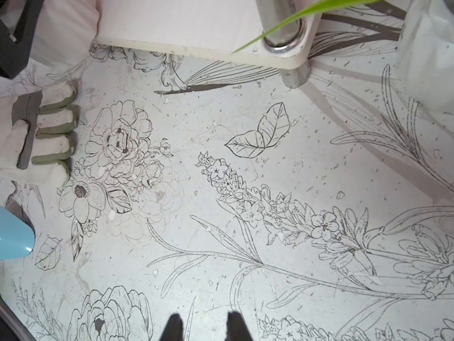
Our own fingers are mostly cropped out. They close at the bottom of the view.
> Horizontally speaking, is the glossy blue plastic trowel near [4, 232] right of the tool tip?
No
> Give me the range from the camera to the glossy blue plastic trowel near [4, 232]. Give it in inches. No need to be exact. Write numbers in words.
Sixteen inches
